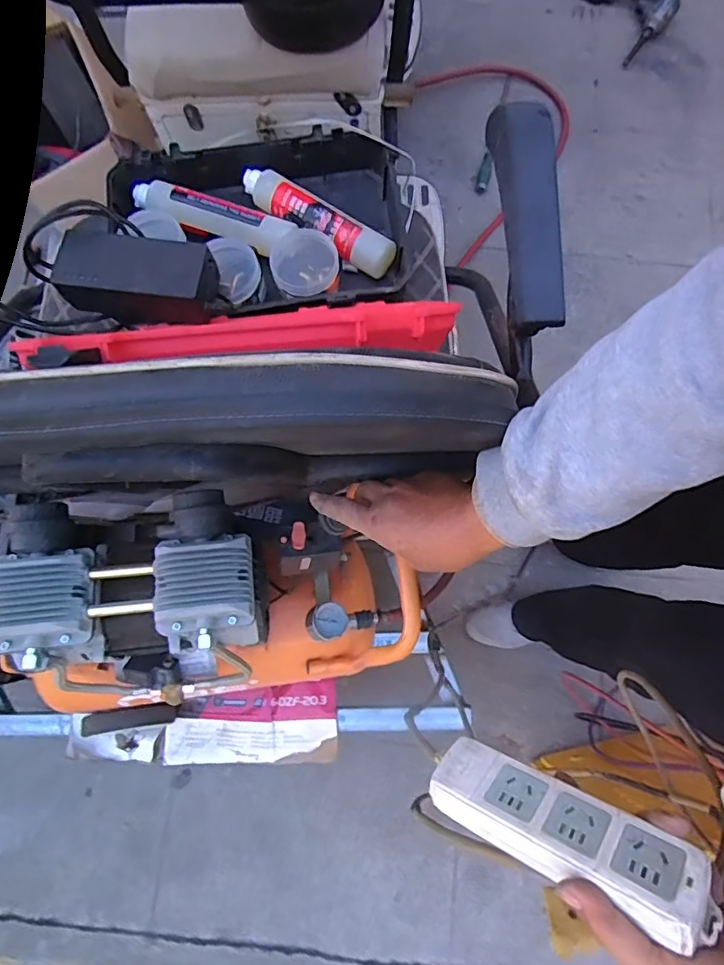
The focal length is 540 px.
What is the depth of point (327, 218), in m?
0.669
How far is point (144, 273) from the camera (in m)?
0.568
